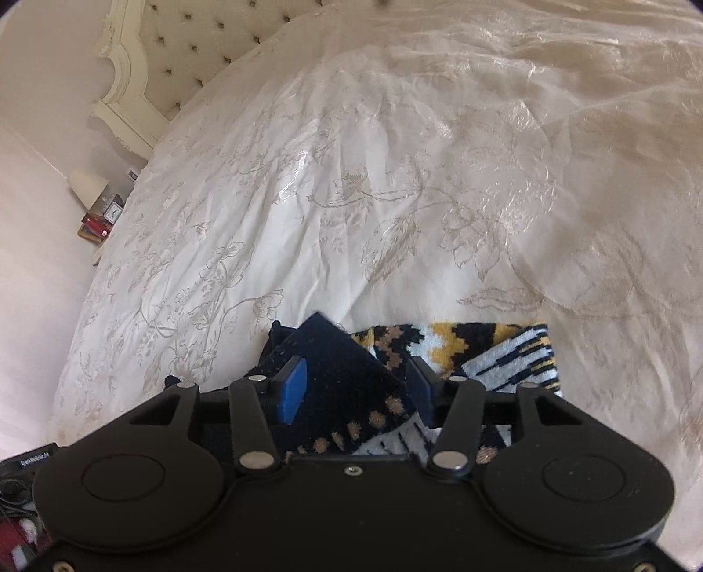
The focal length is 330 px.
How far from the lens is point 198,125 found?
92.7 centimetres

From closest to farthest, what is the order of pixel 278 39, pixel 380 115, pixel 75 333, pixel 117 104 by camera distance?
pixel 380 115 < pixel 75 333 < pixel 278 39 < pixel 117 104

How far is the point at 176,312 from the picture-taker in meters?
0.375

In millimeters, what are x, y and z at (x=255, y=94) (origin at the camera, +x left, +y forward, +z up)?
(289, 795, 561)

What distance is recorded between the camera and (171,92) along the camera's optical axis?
112.7cm

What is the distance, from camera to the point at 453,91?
1.061ft

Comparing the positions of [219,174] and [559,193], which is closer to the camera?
[559,193]

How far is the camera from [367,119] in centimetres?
39.0

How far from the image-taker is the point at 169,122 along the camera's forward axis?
1243 millimetres

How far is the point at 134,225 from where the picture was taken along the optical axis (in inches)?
29.38

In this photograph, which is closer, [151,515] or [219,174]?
[151,515]

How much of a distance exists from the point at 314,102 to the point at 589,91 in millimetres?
477

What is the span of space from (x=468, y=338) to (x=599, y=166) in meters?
0.149

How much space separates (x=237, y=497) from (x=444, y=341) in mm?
157

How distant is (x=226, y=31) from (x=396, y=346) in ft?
4.815

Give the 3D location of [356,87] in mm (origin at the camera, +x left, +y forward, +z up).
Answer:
(-1, 485, 344)

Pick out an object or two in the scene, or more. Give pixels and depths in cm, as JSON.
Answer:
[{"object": "lamp", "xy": [89, 188], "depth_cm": 128.1}, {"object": "bedspread", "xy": [395, 175], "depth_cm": 29.1}, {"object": "sweater", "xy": [483, 347], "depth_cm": 17.1}]

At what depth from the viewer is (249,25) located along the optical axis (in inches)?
38.53
